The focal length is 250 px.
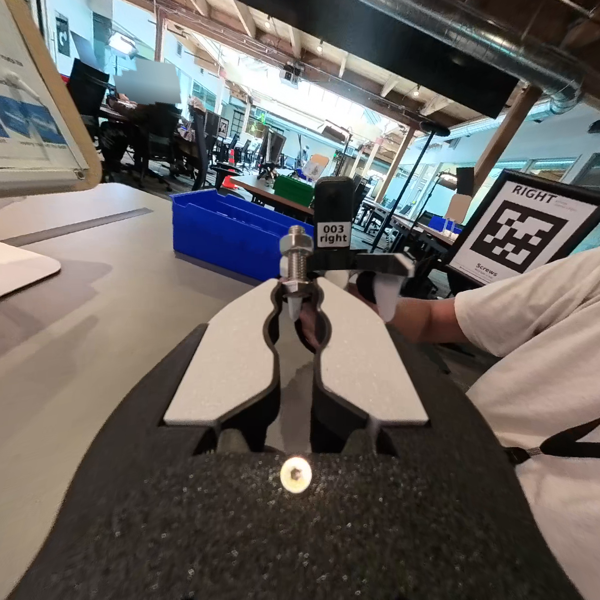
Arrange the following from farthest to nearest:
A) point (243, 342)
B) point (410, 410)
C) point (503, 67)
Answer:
1. point (503, 67)
2. point (243, 342)
3. point (410, 410)

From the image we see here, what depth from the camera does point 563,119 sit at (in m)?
3.911

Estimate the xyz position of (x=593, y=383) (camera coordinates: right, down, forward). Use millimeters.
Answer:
(342, 97, 293)

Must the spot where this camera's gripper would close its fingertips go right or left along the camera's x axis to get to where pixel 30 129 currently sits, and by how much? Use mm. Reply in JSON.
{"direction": "left", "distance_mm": 273}

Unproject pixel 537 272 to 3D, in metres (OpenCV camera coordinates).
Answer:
(0.360, -0.042, 0.382)

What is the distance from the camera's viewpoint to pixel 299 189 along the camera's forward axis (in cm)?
173.3

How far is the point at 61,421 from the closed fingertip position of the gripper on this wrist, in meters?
0.215

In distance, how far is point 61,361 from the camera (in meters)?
0.232

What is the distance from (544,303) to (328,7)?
14.675 feet

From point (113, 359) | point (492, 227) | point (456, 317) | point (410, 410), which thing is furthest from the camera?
point (492, 227)

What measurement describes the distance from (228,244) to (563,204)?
0.797m

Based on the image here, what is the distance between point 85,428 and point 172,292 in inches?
8.49

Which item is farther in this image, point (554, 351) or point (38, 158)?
point (554, 351)

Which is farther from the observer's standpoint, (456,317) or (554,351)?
(456,317)

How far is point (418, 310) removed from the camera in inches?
18.20

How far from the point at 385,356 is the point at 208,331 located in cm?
6.2

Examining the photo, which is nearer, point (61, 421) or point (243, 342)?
point (243, 342)

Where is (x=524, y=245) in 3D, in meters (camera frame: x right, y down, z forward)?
(0.602, -0.147, 0.674)

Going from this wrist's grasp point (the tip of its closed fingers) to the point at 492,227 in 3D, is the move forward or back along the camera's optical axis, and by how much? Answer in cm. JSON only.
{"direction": "forward", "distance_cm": 58.1}

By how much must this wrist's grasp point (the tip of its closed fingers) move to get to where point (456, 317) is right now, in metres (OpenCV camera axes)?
(0.277, 0.041, 0.300)

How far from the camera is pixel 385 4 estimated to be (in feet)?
8.826

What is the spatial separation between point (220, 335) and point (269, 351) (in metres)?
0.020

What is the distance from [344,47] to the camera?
3.347m

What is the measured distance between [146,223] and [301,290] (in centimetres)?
57.9

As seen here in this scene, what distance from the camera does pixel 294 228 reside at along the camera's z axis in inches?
5.05

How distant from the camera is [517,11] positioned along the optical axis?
2707 mm

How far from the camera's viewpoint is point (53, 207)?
0.475m
